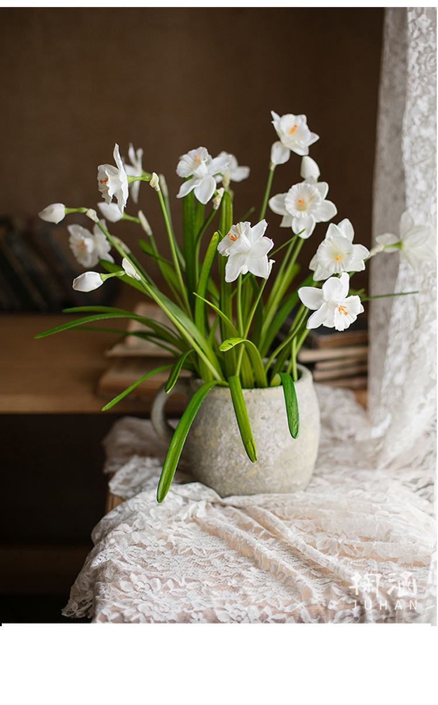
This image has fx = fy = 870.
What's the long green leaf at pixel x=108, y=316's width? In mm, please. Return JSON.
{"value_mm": 10}
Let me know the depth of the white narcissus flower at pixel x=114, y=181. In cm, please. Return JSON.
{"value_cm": 76.4}
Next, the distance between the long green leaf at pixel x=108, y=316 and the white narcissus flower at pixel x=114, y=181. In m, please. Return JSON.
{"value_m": 0.150}
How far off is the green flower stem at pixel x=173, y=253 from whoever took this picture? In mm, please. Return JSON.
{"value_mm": 849}
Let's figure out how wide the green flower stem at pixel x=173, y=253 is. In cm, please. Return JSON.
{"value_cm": 0.4}
